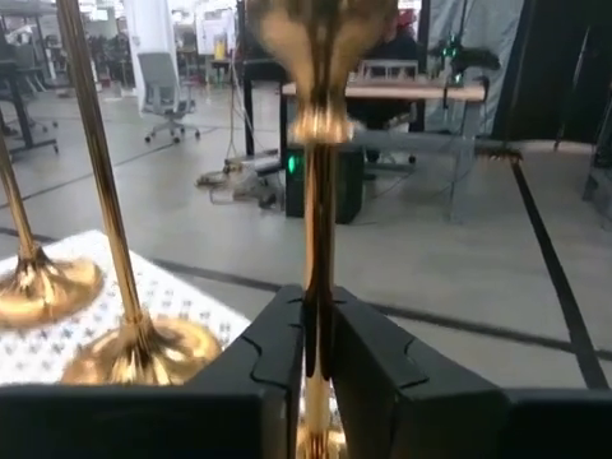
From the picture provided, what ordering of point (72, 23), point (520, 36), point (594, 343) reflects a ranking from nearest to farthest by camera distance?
point (72, 23), point (594, 343), point (520, 36)

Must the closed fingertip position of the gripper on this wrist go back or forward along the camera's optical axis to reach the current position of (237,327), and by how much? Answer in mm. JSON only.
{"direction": "forward", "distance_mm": 92}

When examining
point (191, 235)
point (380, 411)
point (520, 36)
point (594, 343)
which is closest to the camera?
point (380, 411)

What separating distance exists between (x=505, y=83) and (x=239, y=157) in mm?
2445

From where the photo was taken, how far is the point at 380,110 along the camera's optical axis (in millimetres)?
2768

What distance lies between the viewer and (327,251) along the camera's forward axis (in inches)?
3.67

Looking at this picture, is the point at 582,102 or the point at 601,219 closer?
the point at 601,219

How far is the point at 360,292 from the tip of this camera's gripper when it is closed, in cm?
186.1

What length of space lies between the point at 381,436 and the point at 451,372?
1.5 centimetres

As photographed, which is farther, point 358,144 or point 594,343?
point 358,144

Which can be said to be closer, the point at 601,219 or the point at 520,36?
the point at 601,219

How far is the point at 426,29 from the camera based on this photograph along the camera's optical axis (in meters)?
3.486

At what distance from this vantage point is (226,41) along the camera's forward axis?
3.207 metres

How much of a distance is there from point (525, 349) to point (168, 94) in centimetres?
426.3

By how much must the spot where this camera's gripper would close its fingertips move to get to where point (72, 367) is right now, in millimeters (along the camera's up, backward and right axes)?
(-39, -55, -100)

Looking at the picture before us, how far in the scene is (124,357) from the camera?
15.6 centimetres

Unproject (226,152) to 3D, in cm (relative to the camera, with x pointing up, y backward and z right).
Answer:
(78.0, -411.9, -81.2)

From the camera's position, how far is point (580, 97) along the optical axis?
3.738 meters

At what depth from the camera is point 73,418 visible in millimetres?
33

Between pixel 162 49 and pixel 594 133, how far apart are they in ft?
14.498

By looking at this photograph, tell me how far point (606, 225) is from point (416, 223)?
111.7cm

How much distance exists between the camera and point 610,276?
2.065 meters

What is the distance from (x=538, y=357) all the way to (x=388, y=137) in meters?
1.537

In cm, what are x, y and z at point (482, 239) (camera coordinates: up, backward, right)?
(-5.4, -242.8, 100.2)

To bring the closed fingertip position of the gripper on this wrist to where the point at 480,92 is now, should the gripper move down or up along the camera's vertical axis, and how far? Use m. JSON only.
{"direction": "up", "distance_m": 0.777}

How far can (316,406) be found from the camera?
101mm

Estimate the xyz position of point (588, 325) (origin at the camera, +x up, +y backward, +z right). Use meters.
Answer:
(-0.385, -1.723, 1.125)
